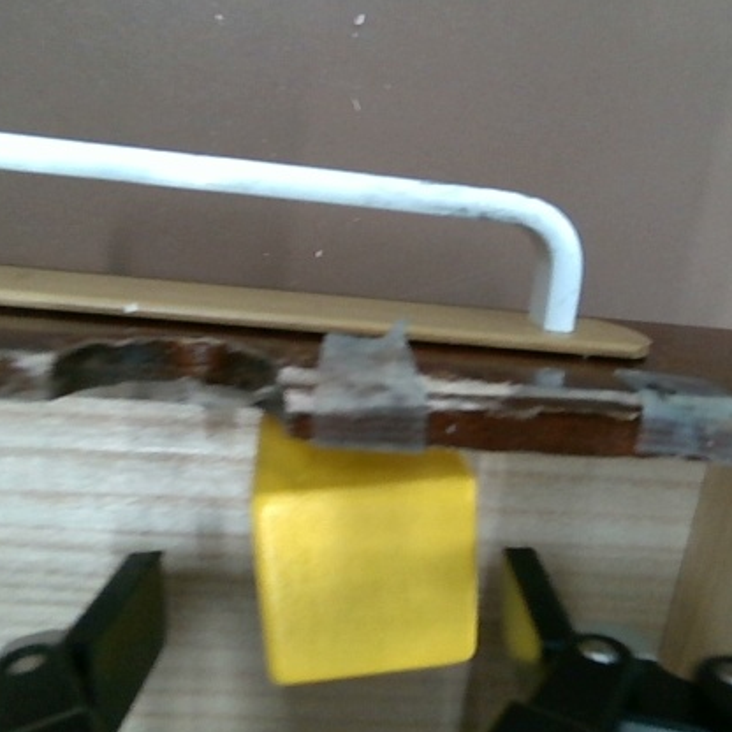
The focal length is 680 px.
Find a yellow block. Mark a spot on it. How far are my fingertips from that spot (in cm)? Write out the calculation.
Where the fingertips would meet: pixel (334, 571), depth ≈ 16.4 cm
Yellow block: pixel (365, 535), depth ≈ 14.0 cm
Forward = object depth - fingertip depth = 14.0 - 16.4 = -2.4 cm
Right of the fingertips ≈ 0.8 cm
Down from the fingertips ≈ -1.6 cm
Total distance = √(forward² + right² + down²) = √((-2.4)² + 0.8² + (-1.6)²) = 3.0 cm
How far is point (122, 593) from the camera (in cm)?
13.2
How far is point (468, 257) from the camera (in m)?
0.306
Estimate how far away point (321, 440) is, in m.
0.118
